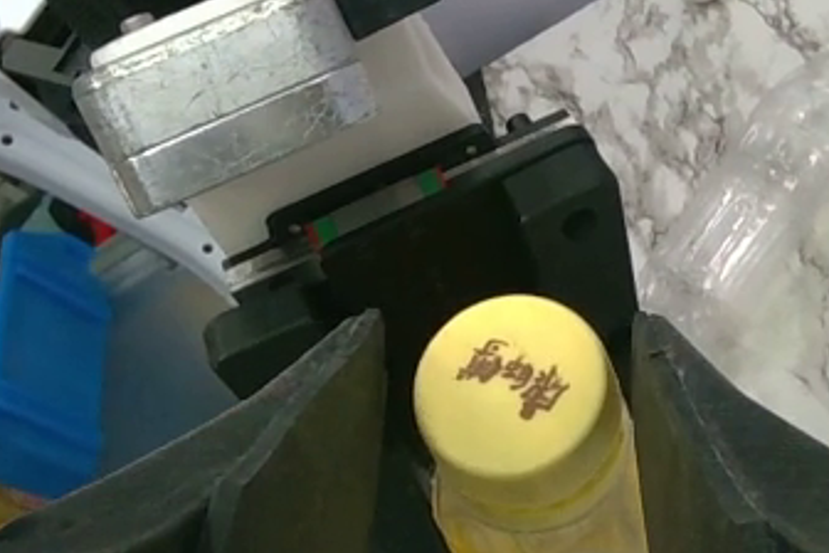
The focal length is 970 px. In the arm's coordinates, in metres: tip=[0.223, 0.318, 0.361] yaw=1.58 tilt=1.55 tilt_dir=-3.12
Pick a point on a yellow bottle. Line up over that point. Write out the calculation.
Yellow bottle: pixel (521, 413)
Spot straight below the gripper: (505, 336)
Error right in the image ≈ 0.004 m
Error up in the image ≈ -0.014 m
Image right, in the arm's axes = (cos(yaw), sin(yaw)) = (cos(1.58), sin(1.58)) = (-0.009, 1.000)
Image up, in the arm's axes = (-sin(yaw), cos(yaw)) = (-1.000, -0.009)
Move = error right × image right + error up × image up = 0.004 × (-0.009, 1.000) + (-0.014) × (-1.000, -0.009) = (0.014, 0.004) m
New position = tip + move = (0.223, 0.318) + (0.014, 0.004) = (0.237, 0.322) m
Distance to move = √(0.014² + 0.004²) = 0.015 m
Lined up before moving (within 0.02 m)? 0.015 < 0.02, so yes
